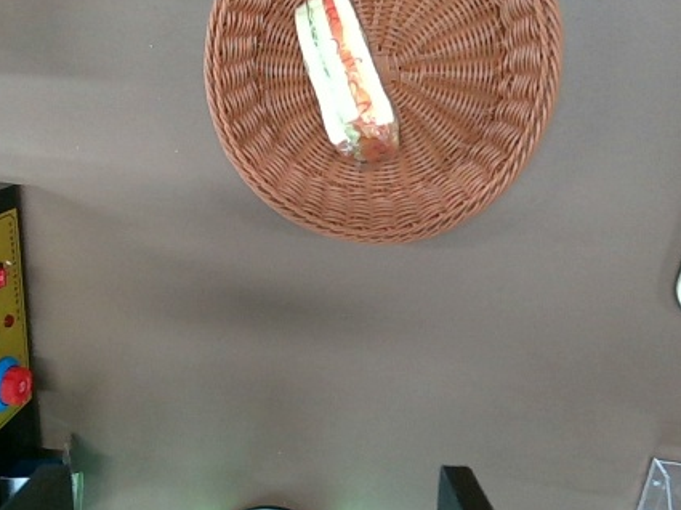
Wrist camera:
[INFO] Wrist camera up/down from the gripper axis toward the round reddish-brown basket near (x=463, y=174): Up.
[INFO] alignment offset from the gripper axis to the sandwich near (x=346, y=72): Right by 45 mm, up by 154 mm.
